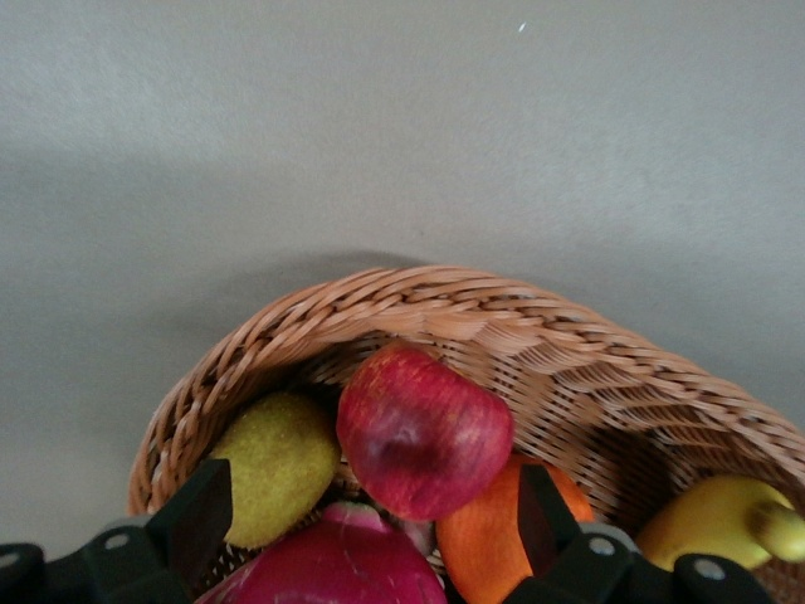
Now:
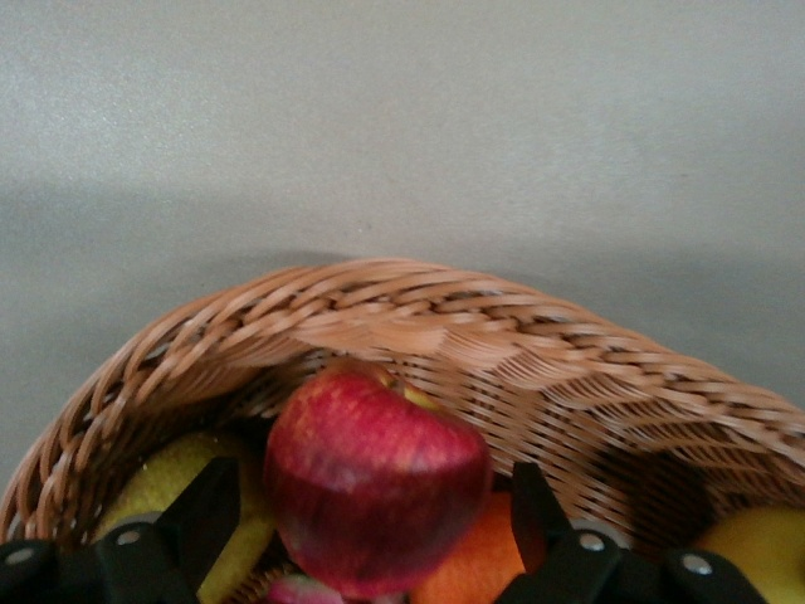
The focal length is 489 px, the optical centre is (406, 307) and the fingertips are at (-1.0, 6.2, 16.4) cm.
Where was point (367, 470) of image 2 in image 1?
[426, 419]
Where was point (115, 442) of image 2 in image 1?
[228, 395]
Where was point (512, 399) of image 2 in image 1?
[528, 380]
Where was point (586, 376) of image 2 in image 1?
[592, 364]
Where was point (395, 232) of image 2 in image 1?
[442, 239]
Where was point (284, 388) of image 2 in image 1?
[344, 361]
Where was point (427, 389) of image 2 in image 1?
[460, 368]
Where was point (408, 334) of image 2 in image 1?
[455, 323]
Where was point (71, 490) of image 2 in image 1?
[194, 428]
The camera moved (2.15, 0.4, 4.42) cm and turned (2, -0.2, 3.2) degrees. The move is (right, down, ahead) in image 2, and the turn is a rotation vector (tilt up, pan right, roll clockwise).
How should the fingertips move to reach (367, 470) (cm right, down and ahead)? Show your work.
Same point in image 1: (426, 419)
Lens distortion: small
Corrected for the turn = (426, 419) rotated by (-2, 0.2, -3.2) degrees = (435, 436)
Disparity in x = 435 - 367 = 68 px
Pixels from centre = 435 - 406 = 29 px
Depth = (focal length * move right - pixels from centre * move ahead) / disparity = (489 * 2.15 - 29 * 4.42) / 68 = (1051.35 - 128.18) / 68 = 923.17 / 68 = 13.6 cm
Right of the camera = (x - centre x) * depth / focal length = (367 - 406) * 13.6 / 489 = -1.1 cm
Down from the camera = (y - centre y) * depth / focal length = (470 - 307) * 13.6 / 489 = 4.5 cm
From the fingertips = (right, down, depth) - fingertips = (-1.1, 4.5, 13.6) - (-1.0, 6.2, 16.4) = (-0.1, -1.7, -2.8) cm
Between the fingers? no
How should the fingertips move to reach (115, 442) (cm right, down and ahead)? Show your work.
Same point in image 1: (228, 395)
Lens distortion: small
Corrected for the turn = (228, 395) rotated by (-2, 0.2, -3.2) degrees = (234, 422)
Disparity in x = 234 - 115 = 119 px
Pixels from centre = 234 - 406 = -172 px
Depth = (focal length * move right - pixels from centre * move ahead) / disparity = (489 * 2.15 - (-172) * 4.42) / 119 = (1051.35 - (-760.24)) / 119 = 1811.59 / 119 = 15.2 cm
Right of the camera ≈ -9.2 cm
Down from the camera ≈ 4.2 cm
From the fingertips = (right, down, depth) - fingertips = (-9.2, 4.2, 15.2) - (-1.0, 6.2, 16.4) = (-8.2, -2.0, -1.2) cm
Between the fingers? no
